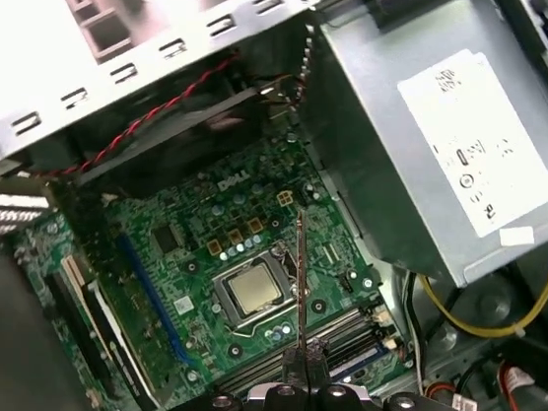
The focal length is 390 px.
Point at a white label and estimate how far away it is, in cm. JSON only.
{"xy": [478, 141], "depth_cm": 17.6}
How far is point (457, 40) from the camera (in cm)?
17.7
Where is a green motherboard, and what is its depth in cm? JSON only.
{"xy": [197, 220], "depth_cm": 31.4}
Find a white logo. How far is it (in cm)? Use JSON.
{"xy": [231, 178], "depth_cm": 31.6}
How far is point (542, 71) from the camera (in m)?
0.17
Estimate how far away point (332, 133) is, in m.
0.25
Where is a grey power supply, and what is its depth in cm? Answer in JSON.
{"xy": [380, 158], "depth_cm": 18.7}
